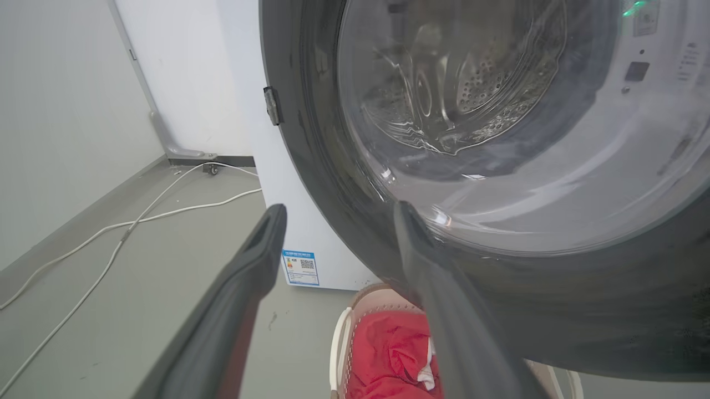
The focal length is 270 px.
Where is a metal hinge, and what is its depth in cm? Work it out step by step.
Position in the image: (269, 95)
Edges: (267, 87), (277, 125)
Apparent size = √((277 - 267)² + (125 - 87)²) = 39 px
Actual size ≈ 4.8 cm
Depth = focal length × actual size / apparent size = 270 × 4.8 / 39 = 33.2 cm
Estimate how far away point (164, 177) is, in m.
1.116
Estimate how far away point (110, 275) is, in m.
0.706
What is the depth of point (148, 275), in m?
0.702
